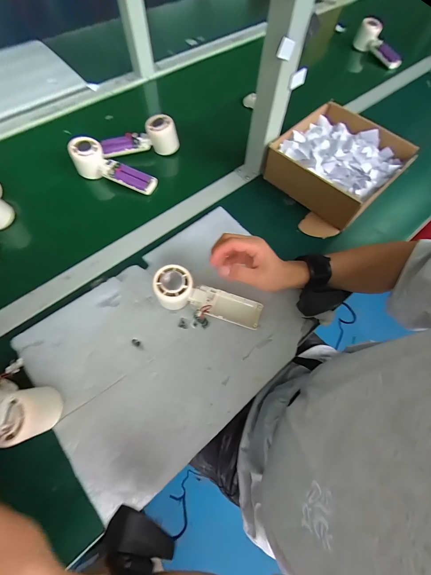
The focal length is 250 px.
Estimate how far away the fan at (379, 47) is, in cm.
80.3
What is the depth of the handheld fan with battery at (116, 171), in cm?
50.2
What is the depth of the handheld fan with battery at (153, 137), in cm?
52.9
